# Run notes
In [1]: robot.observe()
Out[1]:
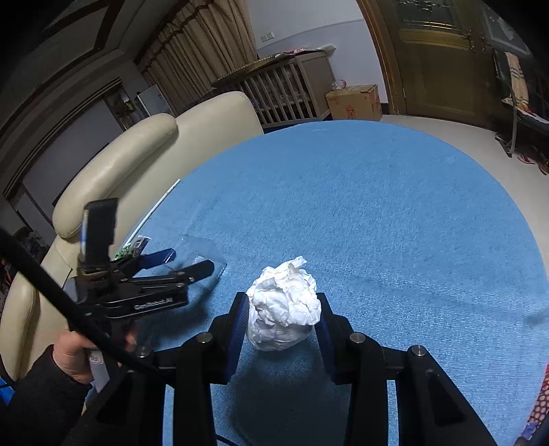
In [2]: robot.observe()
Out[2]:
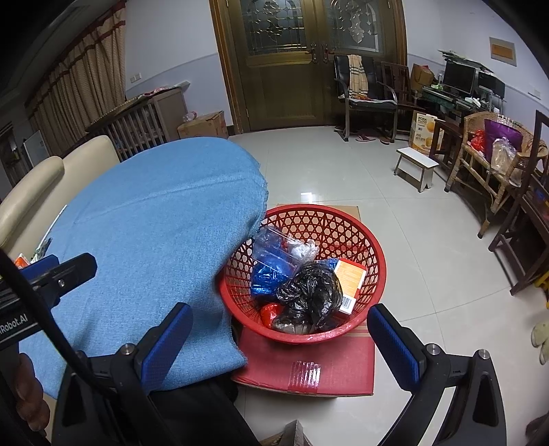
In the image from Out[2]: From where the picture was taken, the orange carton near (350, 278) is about 11 in away.
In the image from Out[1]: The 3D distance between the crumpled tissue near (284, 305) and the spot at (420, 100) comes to 100 in.
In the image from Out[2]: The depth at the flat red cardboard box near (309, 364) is 12 in.
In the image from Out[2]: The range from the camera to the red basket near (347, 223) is 14 in.
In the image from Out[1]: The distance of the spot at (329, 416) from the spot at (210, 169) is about 23 in.
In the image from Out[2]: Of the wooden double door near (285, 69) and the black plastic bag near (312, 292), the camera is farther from the wooden double door.
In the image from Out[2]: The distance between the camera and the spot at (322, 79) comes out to 76 in.
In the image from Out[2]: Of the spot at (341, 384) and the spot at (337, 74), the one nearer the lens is the spot at (341, 384).
